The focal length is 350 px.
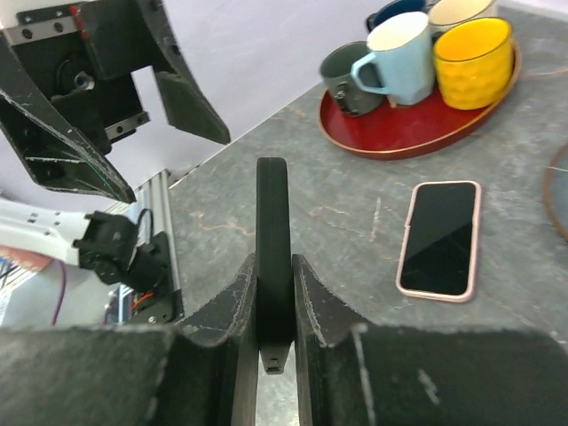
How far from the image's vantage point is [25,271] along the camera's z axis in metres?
0.832

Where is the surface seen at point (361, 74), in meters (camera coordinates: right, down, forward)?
(0.117, -0.207, 0.512)

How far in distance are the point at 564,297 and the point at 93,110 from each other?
42.8cm

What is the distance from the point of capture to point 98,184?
8.77 inches

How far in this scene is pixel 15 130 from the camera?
21.4 cm

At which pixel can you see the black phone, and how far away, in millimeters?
(273,231), 120 millimeters

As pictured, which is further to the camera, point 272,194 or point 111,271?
point 111,271

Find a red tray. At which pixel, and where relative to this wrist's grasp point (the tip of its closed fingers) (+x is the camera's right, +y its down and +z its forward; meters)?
(399, 146), offset (0.173, -0.118, 0.355)

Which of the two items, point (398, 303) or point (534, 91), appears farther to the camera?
point (534, 91)

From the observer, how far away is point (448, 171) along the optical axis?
1.464 feet

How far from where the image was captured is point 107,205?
818mm

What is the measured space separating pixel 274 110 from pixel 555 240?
606 mm

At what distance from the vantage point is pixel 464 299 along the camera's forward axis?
0.343 meters

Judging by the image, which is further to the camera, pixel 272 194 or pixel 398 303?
pixel 398 303

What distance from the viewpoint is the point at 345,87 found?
1.721ft

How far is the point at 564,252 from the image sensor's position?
332 mm

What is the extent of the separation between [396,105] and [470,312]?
34.7cm

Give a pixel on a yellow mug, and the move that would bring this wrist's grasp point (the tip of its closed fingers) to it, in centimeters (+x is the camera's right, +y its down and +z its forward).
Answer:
[475,58], offset (23.4, -20.8, 26.5)

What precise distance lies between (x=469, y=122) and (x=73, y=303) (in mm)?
749

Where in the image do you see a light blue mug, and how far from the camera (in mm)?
[399,53], 463 mm

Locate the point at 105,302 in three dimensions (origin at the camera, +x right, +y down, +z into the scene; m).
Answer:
(-0.322, 0.161, 0.627)
